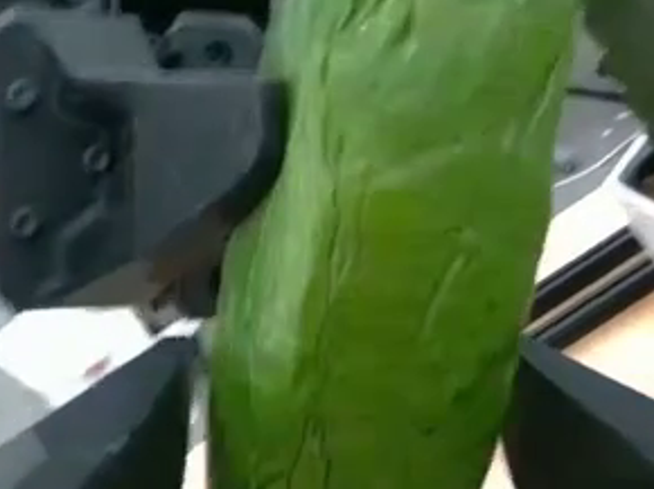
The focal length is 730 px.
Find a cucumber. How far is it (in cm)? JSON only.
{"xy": [379, 269], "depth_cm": 8.4}
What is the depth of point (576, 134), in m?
2.804
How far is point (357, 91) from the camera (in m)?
0.082
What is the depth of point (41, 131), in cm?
13.9
